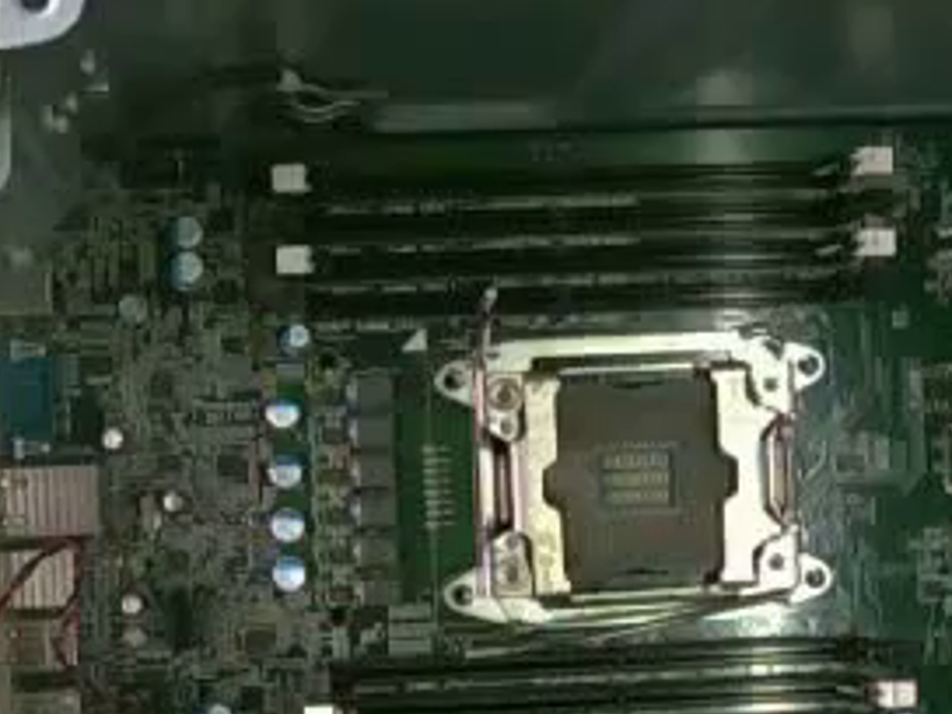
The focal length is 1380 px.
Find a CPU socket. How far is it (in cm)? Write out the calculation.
Pixel: (635, 456)
Opposite edges: (477, 483), (792, 472)
Span in the image = sqrt((792 - 477)**2 + (483 - 472)**2) = 315 px
Real span ~ 8.3 cm
Distance from the camera = focal length * real span / span in the image = 1380 * 8.3 / 315 = 36.4 cm
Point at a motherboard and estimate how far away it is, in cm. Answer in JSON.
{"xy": [565, 603], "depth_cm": 35.9}
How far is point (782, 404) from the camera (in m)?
0.358
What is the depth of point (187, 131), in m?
0.333
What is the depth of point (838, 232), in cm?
35.6
